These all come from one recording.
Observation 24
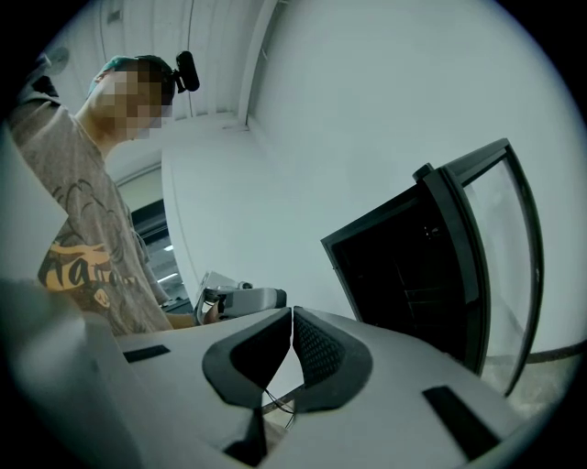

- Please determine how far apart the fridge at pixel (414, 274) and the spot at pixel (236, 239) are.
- Roughly 105.0 cm in a straight line.
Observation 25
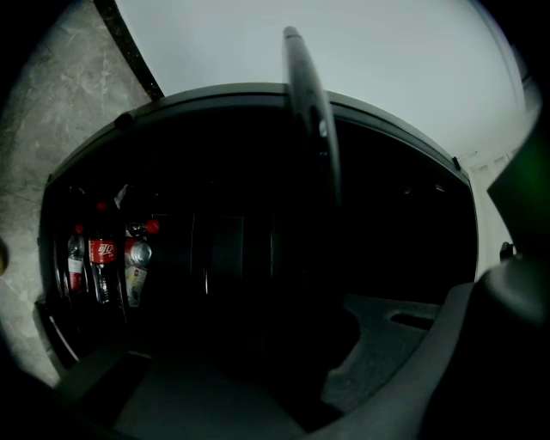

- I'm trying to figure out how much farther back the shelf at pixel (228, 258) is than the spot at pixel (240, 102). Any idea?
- The shelf at pixel (228, 258) sits 25.9 cm further back.
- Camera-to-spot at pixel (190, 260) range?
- 30.9 cm from the camera.
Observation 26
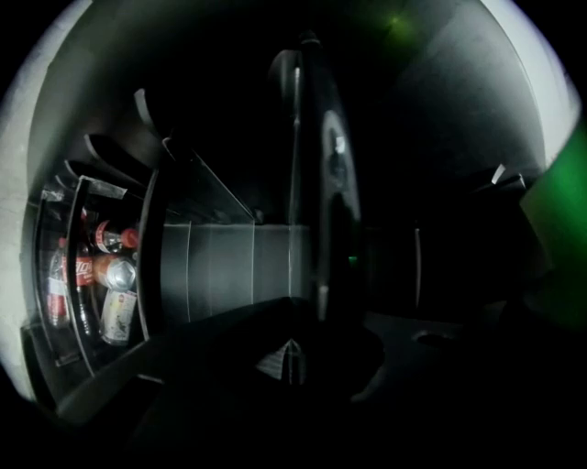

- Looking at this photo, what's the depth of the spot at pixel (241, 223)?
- It's 24.7 cm away.
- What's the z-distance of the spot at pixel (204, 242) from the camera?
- It's roughly 25.0 cm from the lens.
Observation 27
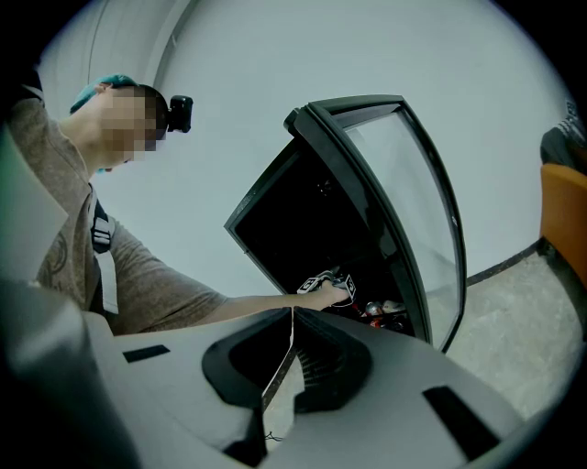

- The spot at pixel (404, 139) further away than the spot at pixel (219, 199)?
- nope
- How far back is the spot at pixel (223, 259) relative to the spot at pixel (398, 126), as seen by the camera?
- Just about 66.4 cm.
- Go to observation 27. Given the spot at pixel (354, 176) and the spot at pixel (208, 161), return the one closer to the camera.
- The spot at pixel (354, 176) is in front.
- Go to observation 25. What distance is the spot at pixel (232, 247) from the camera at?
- The spot at pixel (232, 247) sits about 32.3 cm away.
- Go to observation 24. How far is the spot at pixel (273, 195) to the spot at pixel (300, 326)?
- I'd say 119.2 cm.
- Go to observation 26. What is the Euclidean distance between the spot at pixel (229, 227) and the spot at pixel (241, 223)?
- Around 3.1 cm, point to point.
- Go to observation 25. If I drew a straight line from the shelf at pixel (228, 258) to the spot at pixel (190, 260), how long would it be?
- About 11.0 cm.
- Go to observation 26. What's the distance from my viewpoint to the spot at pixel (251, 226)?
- The camera is 25.4 cm from the spot at pixel (251, 226).
